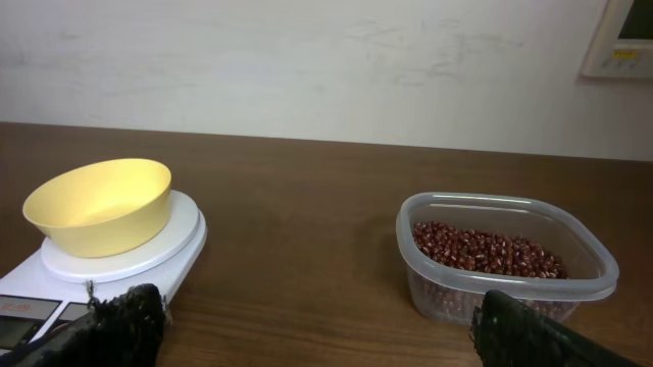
The estimated depth of point (441, 301) from the camera is 0.27 meters.
Depth comparison of point (81, 164) and point (320, 231): the farther is point (81, 164).
Relative to point (166, 269), point (322, 238) is further back by 0.08 meters.
